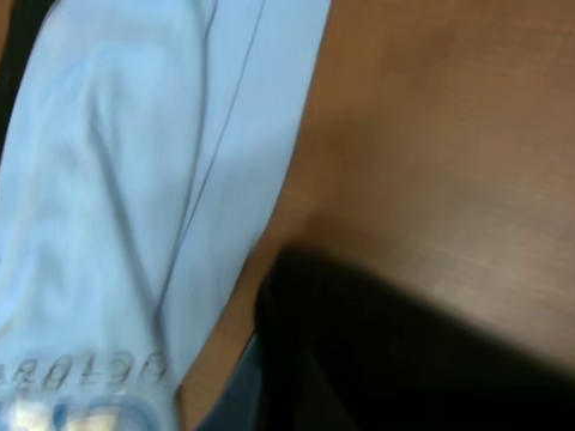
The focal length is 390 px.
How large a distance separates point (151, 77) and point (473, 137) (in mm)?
183

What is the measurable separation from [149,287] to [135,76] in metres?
0.123

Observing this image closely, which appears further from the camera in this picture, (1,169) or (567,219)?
(1,169)

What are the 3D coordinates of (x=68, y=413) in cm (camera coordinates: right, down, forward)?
(-12.0, 10.9, 21.0)

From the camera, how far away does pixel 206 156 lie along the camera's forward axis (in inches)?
8.98

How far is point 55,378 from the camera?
0.211 m

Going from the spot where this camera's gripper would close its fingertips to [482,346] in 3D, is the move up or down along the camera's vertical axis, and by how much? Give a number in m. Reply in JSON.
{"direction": "down", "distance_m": 0.033}

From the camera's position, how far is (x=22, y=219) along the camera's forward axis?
0.225 metres

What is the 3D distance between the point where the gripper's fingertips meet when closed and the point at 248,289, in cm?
13.1

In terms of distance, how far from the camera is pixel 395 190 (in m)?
0.214

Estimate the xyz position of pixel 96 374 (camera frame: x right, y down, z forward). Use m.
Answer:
(-0.106, 0.088, 0.213)

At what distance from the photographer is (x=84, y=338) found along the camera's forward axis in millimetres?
215

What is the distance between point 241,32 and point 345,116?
0.079 meters

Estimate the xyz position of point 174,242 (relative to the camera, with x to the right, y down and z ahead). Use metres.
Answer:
(-0.066, 0.016, 0.225)

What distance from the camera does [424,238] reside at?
209 mm

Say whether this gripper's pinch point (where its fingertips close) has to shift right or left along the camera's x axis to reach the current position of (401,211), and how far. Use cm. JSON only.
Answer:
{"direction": "right", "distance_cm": 6.4}

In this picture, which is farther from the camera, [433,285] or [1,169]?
[1,169]

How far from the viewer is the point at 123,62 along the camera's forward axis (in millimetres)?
226

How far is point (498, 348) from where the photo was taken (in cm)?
19.8

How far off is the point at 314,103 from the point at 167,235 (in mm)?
114

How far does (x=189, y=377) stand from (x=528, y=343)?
0.184m

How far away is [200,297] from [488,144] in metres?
0.179

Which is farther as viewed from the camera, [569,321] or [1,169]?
[1,169]

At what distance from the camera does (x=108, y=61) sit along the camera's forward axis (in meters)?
0.227

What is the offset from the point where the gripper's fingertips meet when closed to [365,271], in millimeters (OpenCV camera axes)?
(45, -4, 118)
